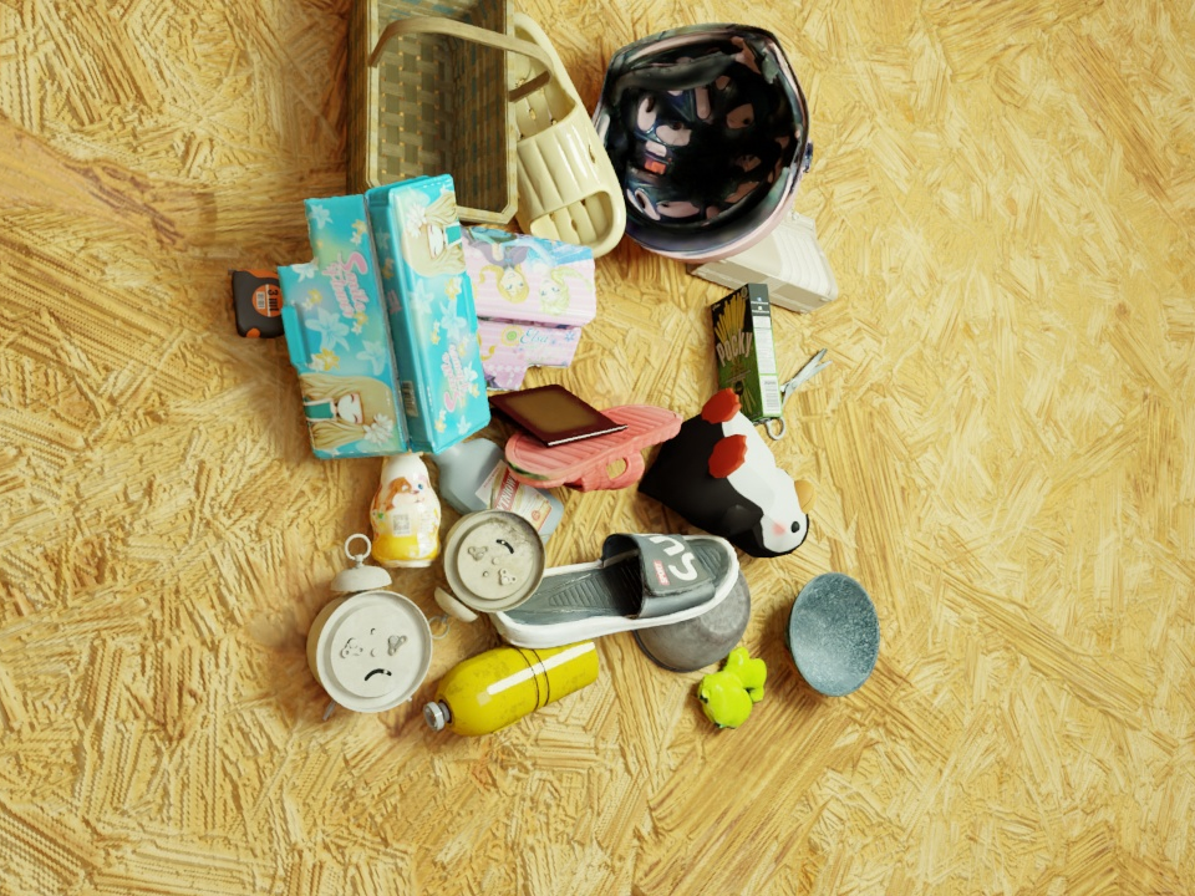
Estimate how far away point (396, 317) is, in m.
0.92
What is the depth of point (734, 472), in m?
1.15
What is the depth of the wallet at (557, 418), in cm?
110.4
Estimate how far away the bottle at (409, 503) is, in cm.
102.9
